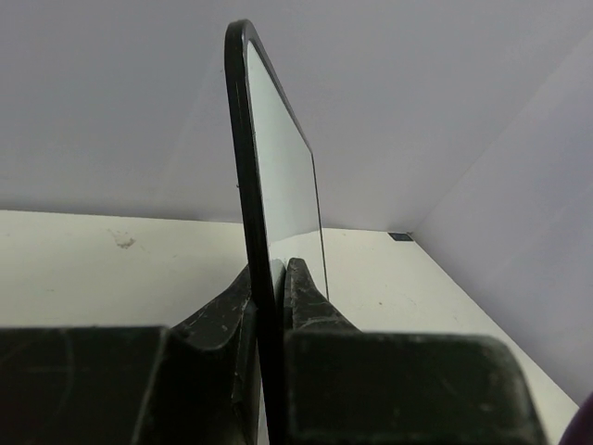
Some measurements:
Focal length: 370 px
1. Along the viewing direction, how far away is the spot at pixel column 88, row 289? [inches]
16.2
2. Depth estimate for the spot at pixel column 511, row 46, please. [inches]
28.3
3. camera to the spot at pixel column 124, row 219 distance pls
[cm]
52.5
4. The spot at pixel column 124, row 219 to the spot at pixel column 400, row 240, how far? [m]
0.747
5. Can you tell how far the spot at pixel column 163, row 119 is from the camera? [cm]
47.3
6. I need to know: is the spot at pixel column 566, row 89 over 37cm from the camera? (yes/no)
Yes
